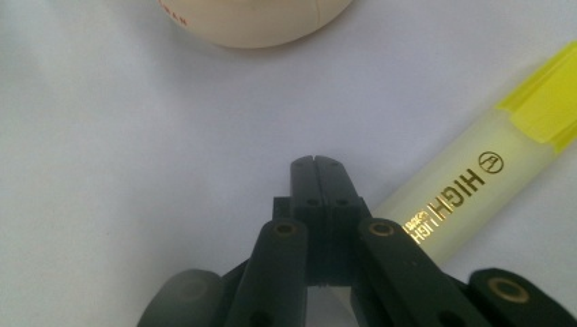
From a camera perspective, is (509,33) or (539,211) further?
(509,33)

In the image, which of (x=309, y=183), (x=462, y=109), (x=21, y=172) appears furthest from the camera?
(x=21, y=172)

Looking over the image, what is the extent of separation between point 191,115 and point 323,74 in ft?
0.20

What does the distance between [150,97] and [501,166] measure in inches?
5.70

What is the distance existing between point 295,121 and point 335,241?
60mm

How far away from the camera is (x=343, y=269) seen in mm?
76

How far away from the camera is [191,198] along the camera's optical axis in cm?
11.9

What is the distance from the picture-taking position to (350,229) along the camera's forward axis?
2.92 inches

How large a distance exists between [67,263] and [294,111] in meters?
0.11

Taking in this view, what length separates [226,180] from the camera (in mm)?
119

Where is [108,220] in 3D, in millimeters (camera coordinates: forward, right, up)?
(122, -75, -24)

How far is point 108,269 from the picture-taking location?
0.380 feet

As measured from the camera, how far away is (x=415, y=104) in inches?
4.58

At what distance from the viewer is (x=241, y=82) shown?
13.1 cm

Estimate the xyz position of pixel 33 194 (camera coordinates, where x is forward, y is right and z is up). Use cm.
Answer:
(13.1, -11.4, -1.4)

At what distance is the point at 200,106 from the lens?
13.1 cm

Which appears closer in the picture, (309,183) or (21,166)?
(309,183)

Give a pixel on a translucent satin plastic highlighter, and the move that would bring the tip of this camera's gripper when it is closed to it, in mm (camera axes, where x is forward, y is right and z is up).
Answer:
(468,198), offset (-13, 52, -5)
